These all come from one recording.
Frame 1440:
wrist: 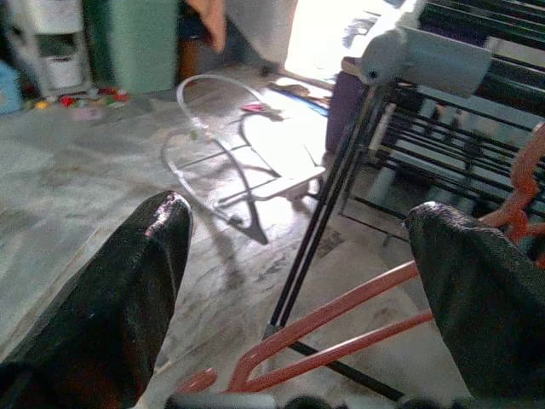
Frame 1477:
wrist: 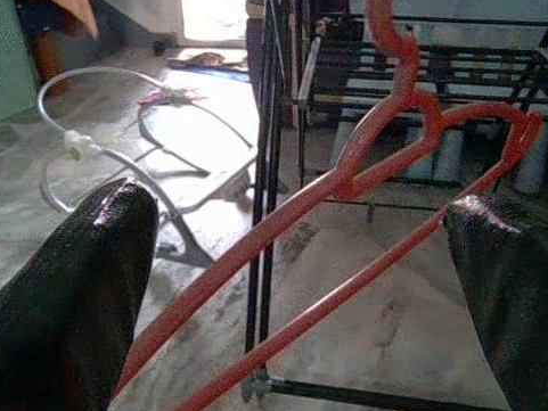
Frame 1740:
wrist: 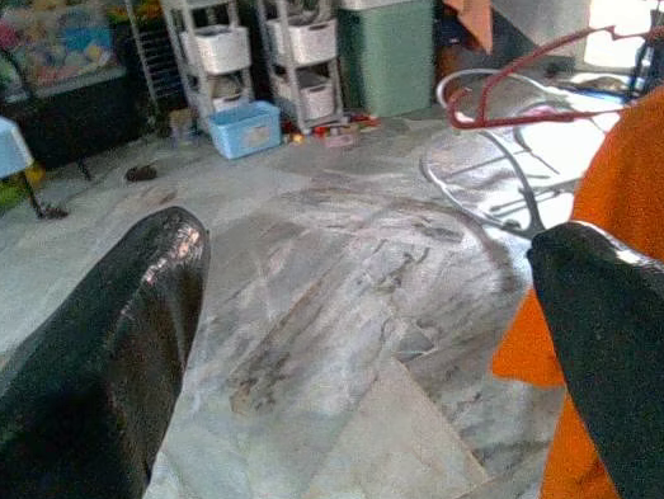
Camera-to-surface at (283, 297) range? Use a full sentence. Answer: From where the picture was taken, the surface at (283, 297) is about 1.38 m away.
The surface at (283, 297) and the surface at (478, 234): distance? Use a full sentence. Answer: The Euclidean distance from the surface at (283, 297) to the surface at (478, 234) measures 0.61 m.
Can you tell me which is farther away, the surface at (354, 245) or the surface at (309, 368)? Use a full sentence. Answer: Depth comparison of the surface at (354, 245) and the surface at (309, 368): the farther is the surface at (354, 245).
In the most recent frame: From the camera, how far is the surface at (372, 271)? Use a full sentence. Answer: From where the picture was taken, the surface at (372, 271) is about 1.44 m away.
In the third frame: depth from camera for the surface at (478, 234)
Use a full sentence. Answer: The estimated depth of the surface at (478, 234) from the camera is 1.54 m.
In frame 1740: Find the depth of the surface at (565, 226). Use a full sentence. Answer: From the lens, the surface at (565, 226) is about 0.10 m away.
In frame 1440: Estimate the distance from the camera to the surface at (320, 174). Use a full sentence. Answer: The camera sees the surface at (320, 174) at a depth of 1.31 m.
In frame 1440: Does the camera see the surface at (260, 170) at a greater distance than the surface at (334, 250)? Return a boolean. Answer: true
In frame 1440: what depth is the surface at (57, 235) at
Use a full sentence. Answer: Seen from the camera, the surface at (57, 235) lies at a depth of 1.07 m.
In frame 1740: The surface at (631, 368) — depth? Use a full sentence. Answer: In camera coordinates, the surface at (631, 368) has a depth of 0.07 m.
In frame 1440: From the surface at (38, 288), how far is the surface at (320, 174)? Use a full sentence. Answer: The surface at (320, 174) lies at a distance from the surface at (38, 288) of about 0.95 m.
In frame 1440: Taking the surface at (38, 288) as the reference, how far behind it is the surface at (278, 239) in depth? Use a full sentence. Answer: Taking the surface at (38, 288) as the reference, the surface at (278, 239) is farther away by 0.32 m.
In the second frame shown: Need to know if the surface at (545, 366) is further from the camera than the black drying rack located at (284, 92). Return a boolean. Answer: false
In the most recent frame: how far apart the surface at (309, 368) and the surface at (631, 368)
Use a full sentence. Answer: The vector from the surface at (309, 368) to the surface at (631, 368) has a length of 1.11 m.
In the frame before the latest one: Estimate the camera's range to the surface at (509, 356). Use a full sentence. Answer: Along the camera's viewing axis, the surface at (509, 356) is 0.08 m out.
